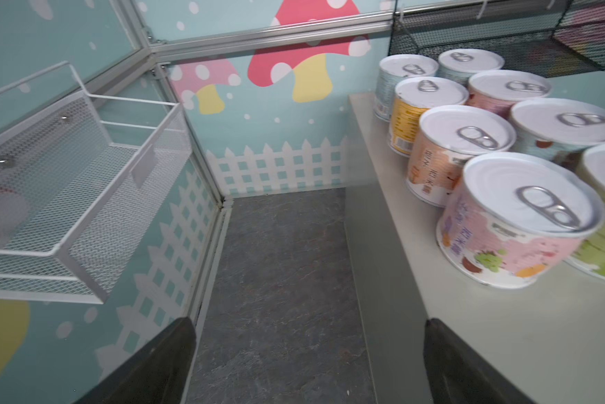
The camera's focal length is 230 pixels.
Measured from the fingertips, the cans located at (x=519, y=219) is 14.4 cm away.
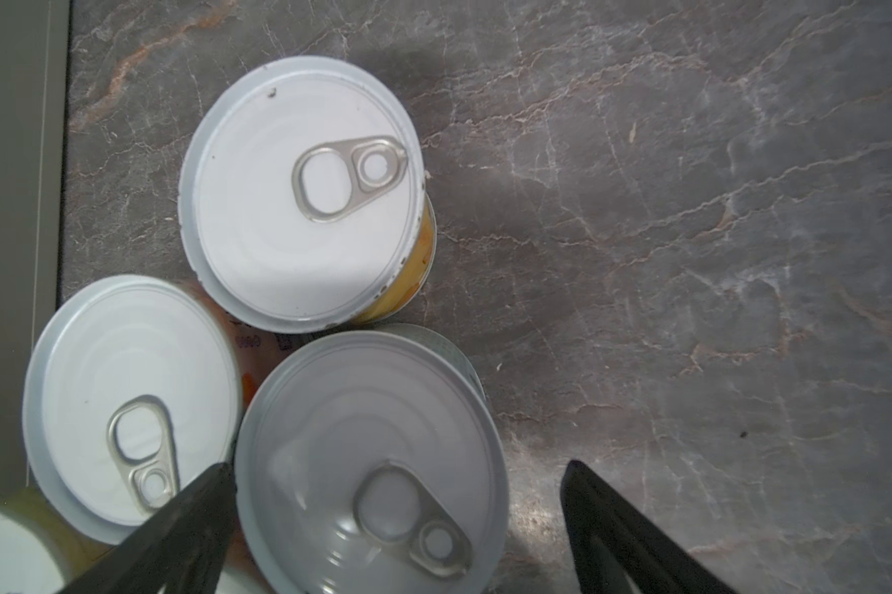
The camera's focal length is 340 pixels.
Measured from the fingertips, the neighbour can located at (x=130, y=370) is 8.8 cm away.
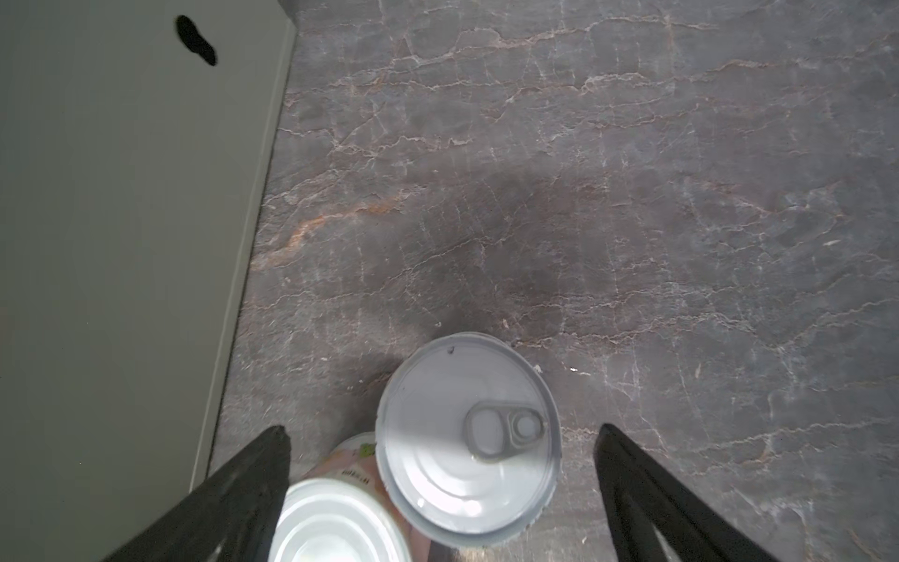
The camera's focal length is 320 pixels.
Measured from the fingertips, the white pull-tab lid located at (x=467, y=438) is 4.0 cm away.
